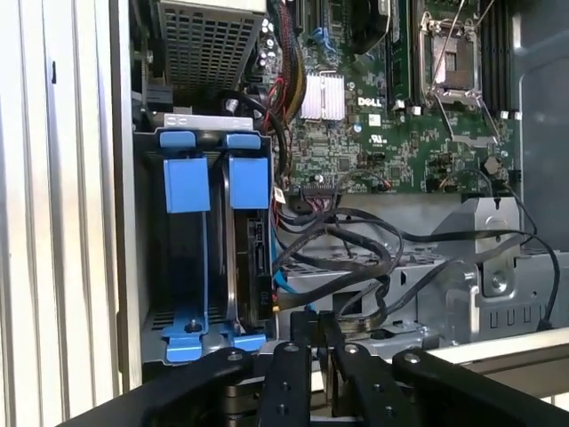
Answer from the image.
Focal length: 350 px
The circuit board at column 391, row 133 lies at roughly 36.2 centimetres from the camera.
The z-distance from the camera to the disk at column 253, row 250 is 18.9 centimetres.
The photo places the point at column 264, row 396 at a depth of 8.4 centimetres.
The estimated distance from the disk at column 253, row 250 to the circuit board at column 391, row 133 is 23.9 centimetres.
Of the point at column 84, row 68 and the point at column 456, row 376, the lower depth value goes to the point at column 456, row 376.
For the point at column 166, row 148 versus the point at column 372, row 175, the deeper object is the point at column 372, row 175.
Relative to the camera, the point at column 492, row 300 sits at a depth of 29.7 centimetres.
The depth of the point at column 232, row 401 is 9.8 centimetres.
